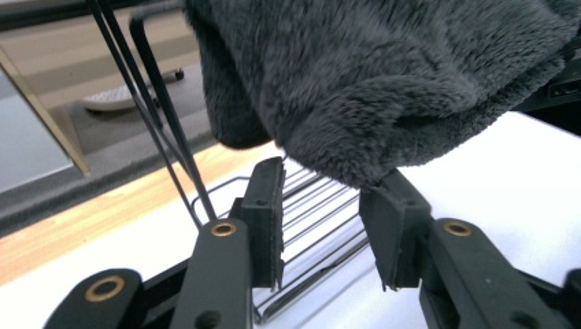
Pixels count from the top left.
Which is farther out, the point at column 518, row 59 or the point at column 92, row 118? the point at column 92, row 118
Which is farther out, the point at column 291, row 237 or the towel seen at column 384, row 82? the point at column 291, row 237
Which is farther out, the point at column 539, row 202 or the point at column 504, row 47? the point at column 539, row 202
Which is farther out, the point at column 224, row 224 or the point at column 166, row 80? the point at column 166, row 80
